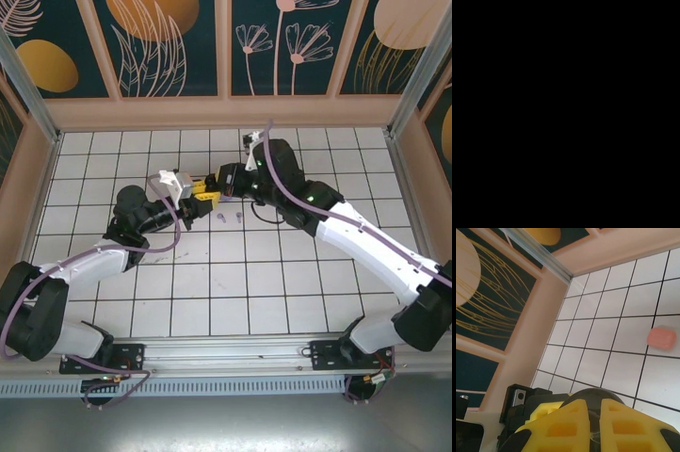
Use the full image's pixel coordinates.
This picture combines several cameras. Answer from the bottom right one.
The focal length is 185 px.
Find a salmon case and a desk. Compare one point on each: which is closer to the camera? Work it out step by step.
Salmon case: pixel (661, 338), depth: about 39.2 cm
Desk: pixel (665, 289), depth: about 45.3 cm
Comparison: 39.2 < 45.3
Closer to the camera: salmon case
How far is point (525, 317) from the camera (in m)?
0.705
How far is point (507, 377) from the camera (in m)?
0.664
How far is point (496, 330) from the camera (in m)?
0.633
